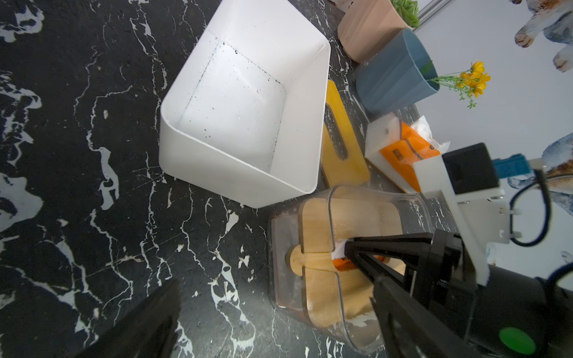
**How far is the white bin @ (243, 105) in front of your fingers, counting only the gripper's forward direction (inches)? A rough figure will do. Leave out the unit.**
9

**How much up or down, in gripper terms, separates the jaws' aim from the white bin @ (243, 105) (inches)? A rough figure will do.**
2 up

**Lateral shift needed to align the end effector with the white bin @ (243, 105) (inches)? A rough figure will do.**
2 left

